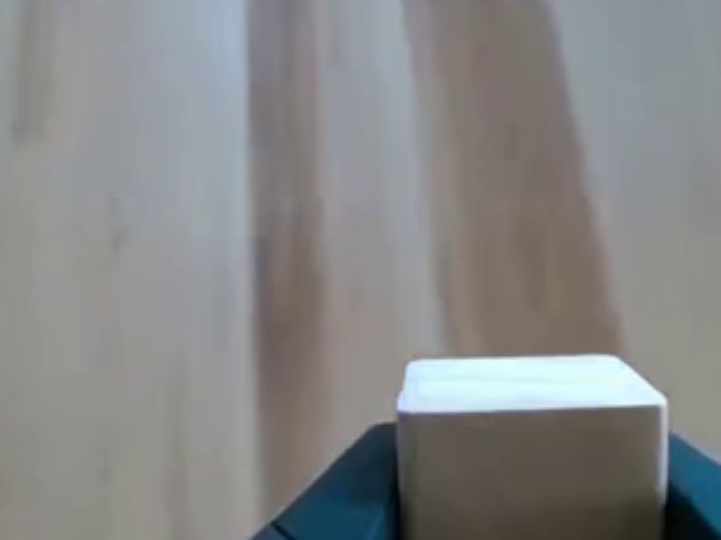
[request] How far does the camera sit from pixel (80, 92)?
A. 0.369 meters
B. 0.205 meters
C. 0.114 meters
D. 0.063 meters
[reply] B. 0.205 meters
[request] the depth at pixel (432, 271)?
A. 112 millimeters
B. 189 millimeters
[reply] B. 189 millimeters
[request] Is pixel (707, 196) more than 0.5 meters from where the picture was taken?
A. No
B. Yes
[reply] A. No
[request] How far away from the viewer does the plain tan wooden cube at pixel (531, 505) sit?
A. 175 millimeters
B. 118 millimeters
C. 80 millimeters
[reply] C. 80 millimeters
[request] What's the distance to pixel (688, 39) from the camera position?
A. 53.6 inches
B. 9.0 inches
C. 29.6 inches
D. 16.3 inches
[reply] B. 9.0 inches
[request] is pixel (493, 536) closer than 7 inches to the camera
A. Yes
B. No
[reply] A. Yes
